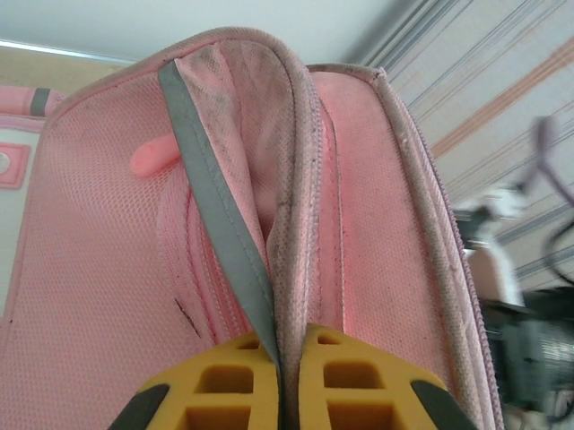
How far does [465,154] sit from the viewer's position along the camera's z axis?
2.374 ft

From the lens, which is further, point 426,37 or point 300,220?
point 426,37

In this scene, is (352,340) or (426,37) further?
(426,37)

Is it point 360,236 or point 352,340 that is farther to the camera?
point 360,236

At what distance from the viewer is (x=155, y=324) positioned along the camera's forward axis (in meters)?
0.12

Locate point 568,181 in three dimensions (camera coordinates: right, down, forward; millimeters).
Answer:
(504, -60, 616)

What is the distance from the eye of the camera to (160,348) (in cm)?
12.1

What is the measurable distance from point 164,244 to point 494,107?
0.74 meters

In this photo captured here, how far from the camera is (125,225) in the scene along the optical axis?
131 mm

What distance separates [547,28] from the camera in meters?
0.60

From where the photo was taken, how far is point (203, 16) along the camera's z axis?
0.55 metres

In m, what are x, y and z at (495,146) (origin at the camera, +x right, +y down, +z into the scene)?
(0.415, -0.135, 0.684)

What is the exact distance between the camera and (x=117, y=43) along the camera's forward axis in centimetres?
51.7

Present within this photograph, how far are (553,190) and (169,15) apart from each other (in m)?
0.72

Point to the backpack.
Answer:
(377, 224)

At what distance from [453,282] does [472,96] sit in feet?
2.41

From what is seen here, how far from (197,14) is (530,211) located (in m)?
0.69

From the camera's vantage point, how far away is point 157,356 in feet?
0.39
